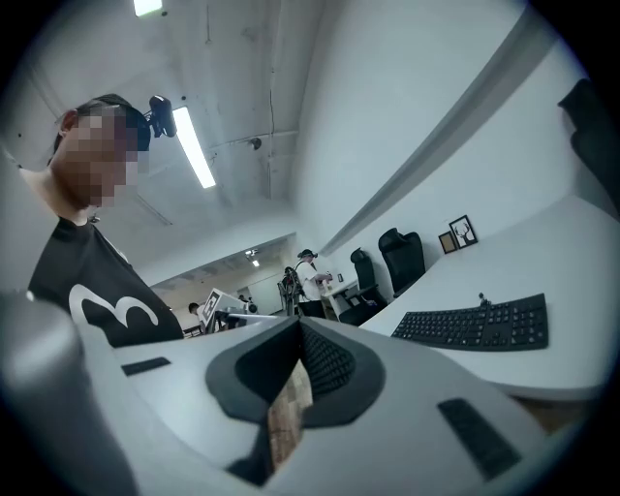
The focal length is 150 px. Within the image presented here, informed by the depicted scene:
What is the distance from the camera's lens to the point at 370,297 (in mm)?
1540

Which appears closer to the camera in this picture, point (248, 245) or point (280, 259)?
point (248, 245)

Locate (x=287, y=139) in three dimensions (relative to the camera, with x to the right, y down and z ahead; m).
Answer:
(-0.313, -1.570, 1.887)

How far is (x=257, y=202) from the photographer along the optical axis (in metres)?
2.92

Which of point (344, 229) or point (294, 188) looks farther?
point (294, 188)

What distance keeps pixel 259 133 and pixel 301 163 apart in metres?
0.77

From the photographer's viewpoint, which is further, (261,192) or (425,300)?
(261,192)

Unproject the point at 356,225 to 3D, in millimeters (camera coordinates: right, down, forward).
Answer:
(591, -255, 1757)

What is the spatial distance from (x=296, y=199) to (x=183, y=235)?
2.38 meters

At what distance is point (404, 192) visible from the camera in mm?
1050

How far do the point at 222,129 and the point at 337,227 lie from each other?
193.3cm

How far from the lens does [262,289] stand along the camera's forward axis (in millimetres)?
4056

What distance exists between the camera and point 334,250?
8.032 ft

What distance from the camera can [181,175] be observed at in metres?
1.64

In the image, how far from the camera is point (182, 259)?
2.29 metres

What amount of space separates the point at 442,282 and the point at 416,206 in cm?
70.5

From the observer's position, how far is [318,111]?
4.361 feet

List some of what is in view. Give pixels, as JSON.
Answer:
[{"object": "keyboard", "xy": [477, 325]}]
